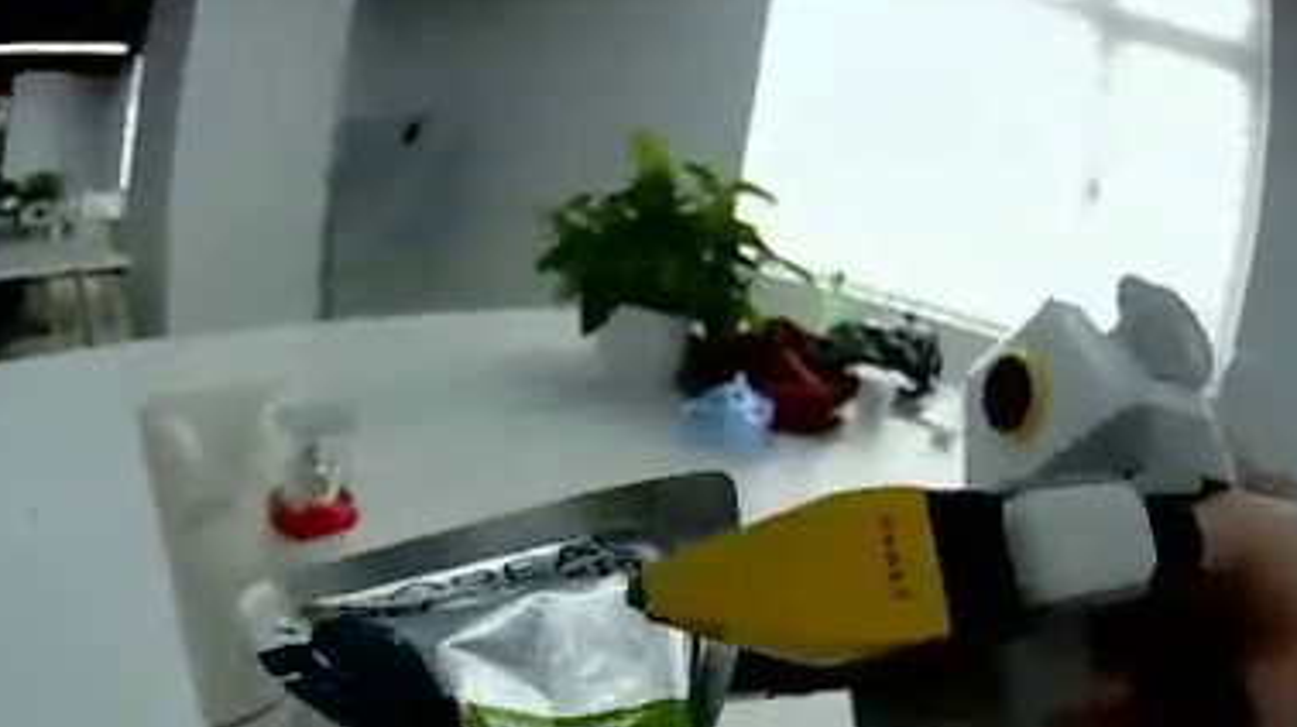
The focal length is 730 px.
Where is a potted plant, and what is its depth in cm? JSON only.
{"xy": [660, 262], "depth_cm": 92.2}
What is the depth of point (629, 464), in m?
0.78
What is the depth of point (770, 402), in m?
0.96
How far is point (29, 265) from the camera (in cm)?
184.7
